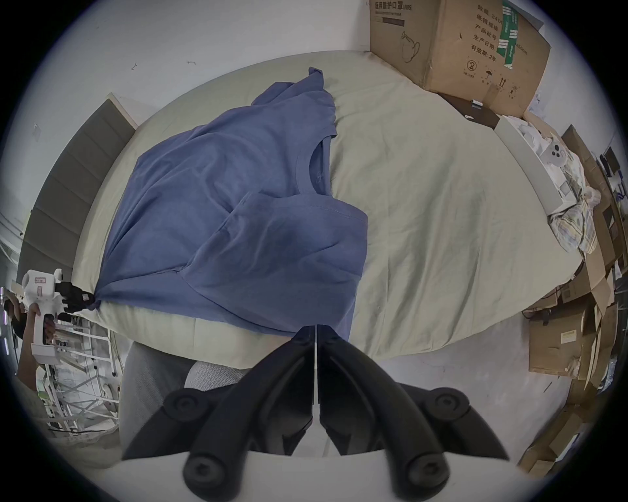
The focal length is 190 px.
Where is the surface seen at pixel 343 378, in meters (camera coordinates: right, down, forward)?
(0.013, 0.055, 0.068)

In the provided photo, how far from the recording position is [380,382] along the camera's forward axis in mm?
55

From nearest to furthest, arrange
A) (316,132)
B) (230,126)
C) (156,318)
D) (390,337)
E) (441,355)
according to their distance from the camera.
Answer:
(390,337)
(156,318)
(316,132)
(230,126)
(441,355)

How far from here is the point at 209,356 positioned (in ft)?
0.608

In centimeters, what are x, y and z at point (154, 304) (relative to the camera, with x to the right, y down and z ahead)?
(-23.7, 7.8, 20.2)

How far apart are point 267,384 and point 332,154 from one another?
0.948 feet

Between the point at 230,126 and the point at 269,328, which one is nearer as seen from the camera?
the point at 269,328

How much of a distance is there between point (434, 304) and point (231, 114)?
0.496 meters

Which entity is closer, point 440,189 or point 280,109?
point 440,189

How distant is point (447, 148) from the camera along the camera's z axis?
9.92 inches

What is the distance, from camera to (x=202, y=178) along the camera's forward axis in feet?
0.852

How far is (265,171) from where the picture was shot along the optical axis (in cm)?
25.8

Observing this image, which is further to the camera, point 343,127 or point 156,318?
point 343,127

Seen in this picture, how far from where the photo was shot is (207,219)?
0.241 m

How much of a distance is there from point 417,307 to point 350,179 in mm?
185

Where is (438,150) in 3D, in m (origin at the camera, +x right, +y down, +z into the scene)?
(0.223, -0.180, 0.251)

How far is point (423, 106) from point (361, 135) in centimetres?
23.6

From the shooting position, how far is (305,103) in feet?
1.027

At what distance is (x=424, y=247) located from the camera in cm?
19.8

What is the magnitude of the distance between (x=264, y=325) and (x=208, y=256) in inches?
4.30

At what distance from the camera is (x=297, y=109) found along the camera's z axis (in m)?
0.306

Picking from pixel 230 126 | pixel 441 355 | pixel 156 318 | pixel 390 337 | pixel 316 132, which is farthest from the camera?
pixel 441 355
